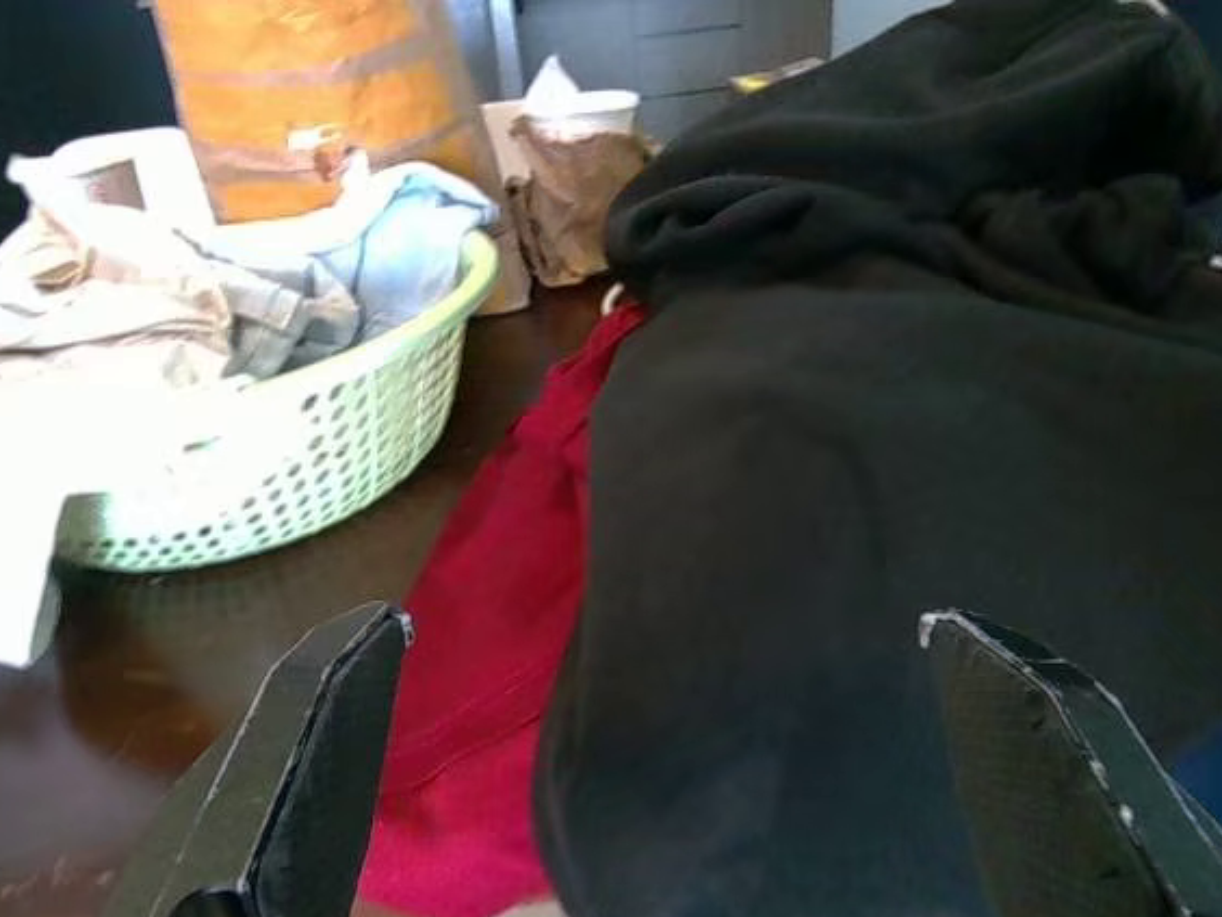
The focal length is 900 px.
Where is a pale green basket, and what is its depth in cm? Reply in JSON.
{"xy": [352, 421], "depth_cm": 36.1}
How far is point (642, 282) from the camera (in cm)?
32.9
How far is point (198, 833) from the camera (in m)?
0.069
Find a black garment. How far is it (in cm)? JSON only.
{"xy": [947, 367], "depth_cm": 21.0}
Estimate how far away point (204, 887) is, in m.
0.065
